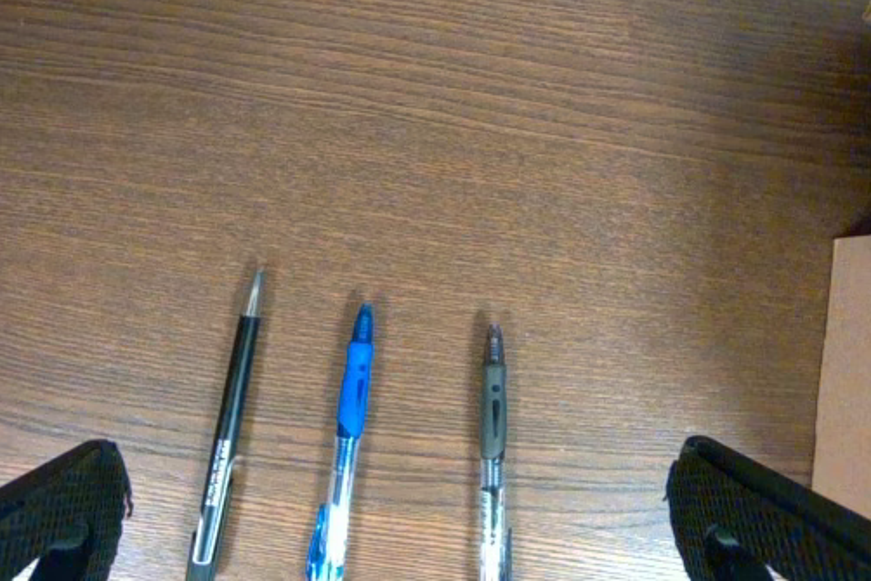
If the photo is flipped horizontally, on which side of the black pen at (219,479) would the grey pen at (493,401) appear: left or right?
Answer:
left
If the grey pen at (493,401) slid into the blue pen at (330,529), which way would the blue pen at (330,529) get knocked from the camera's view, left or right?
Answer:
left
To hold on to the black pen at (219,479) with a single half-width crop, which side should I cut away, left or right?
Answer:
right
